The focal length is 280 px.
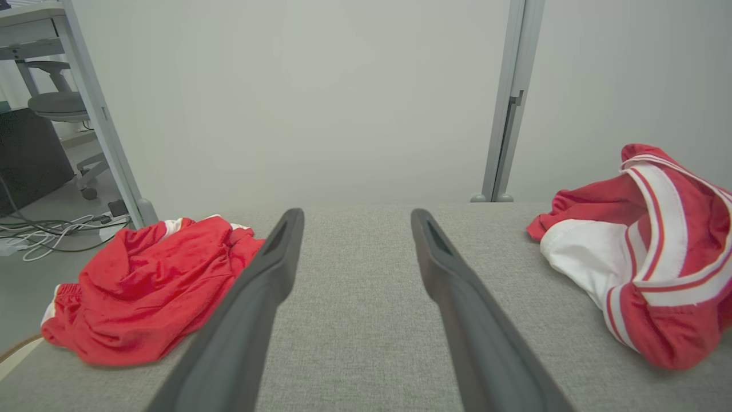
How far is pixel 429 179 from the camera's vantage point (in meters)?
0.72

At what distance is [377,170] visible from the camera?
28.47 inches

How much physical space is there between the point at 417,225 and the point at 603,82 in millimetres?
767

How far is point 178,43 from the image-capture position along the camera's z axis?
61.3 centimetres

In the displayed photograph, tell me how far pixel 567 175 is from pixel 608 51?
0.940ft

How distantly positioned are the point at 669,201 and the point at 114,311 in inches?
19.30

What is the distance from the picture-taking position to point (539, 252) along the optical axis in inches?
12.27

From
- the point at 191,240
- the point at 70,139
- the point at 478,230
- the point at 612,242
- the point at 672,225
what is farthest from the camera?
the point at 70,139

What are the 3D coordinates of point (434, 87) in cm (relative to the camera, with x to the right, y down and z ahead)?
(16.1, -25.0, 62.6)

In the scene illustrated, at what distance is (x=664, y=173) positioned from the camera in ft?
0.78

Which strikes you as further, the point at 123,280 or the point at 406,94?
the point at 406,94

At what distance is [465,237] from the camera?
34.9cm

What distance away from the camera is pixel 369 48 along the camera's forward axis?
23.59 inches

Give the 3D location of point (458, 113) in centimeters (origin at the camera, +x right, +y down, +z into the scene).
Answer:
(22.1, -19.9, 64.7)

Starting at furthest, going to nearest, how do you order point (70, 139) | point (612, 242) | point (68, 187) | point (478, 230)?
1. point (70, 139)
2. point (68, 187)
3. point (478, 230)
4. point (612, 242)

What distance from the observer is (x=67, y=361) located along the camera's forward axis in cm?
22.9

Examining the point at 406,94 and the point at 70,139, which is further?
the point at 70,139

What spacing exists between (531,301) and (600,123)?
624 millimetres

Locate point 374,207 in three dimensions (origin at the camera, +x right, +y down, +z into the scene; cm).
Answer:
(1.8, 1.4, 44.9)

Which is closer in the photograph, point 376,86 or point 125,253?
point 125,253

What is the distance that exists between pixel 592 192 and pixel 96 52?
1.00 metres

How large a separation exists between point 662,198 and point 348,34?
0.58 metres

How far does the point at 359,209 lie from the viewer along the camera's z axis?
44.5 cm
